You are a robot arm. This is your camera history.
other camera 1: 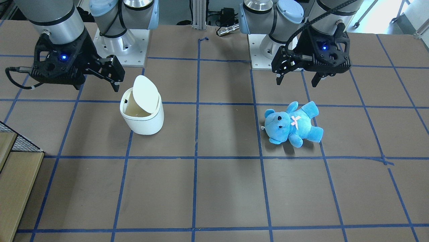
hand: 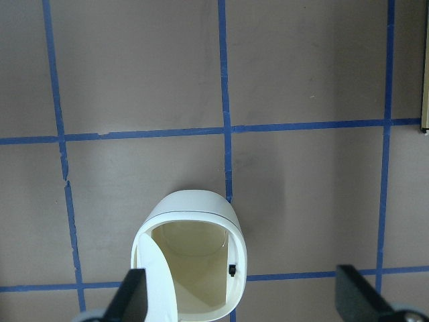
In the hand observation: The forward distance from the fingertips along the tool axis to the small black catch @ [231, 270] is 18.3 centimeters.
